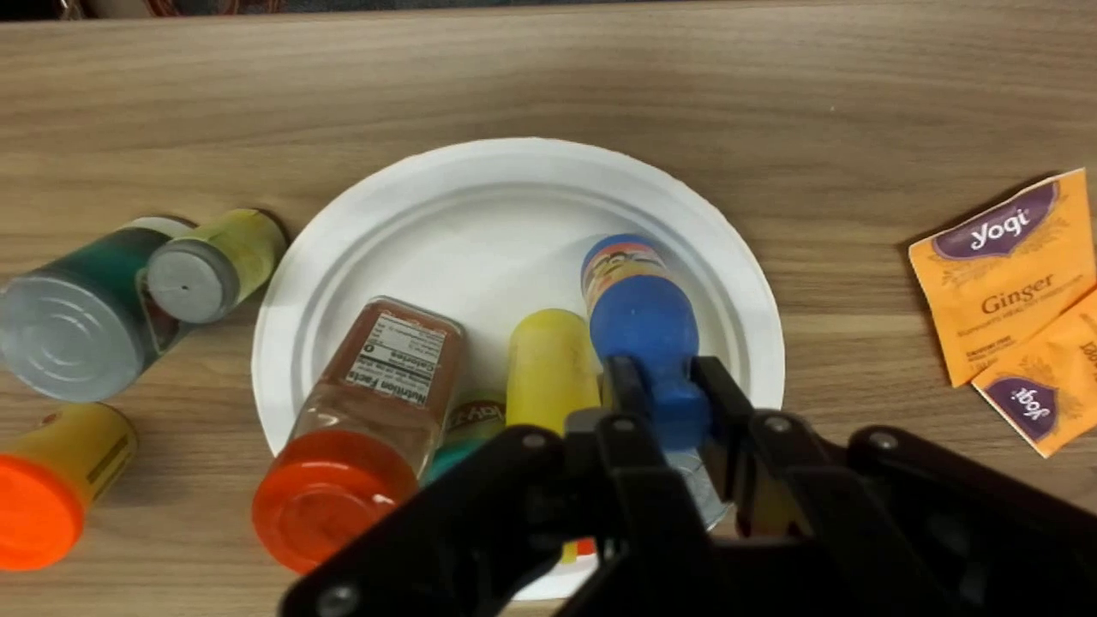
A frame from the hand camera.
100 millimetres wide hole, the red-capped spice bottle at 399,355 pass or not
Yes or no?
Yes
Range to the flat orange sachet at 998,295 in mm?
About 258 millimetres.
